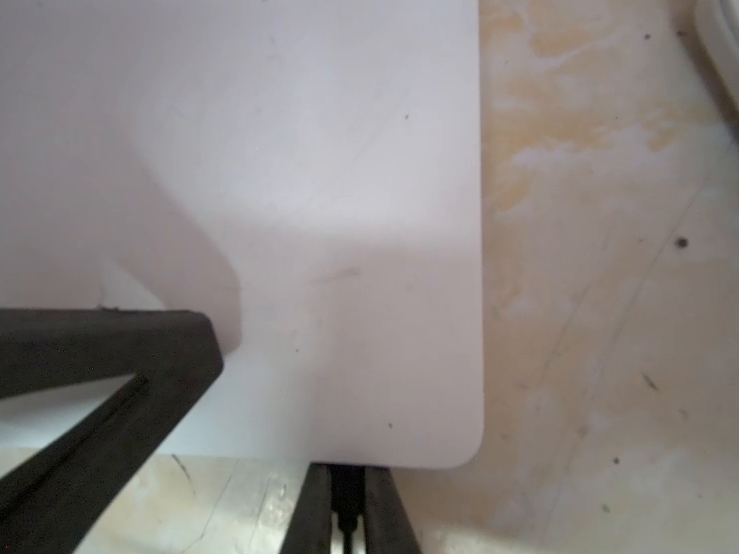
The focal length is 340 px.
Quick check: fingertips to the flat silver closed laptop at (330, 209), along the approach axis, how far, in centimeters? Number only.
2.2

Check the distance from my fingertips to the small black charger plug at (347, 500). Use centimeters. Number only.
0.4

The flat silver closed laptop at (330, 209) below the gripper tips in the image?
no

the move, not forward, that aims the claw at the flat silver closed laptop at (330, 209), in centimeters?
left 0.4 / up 6.8

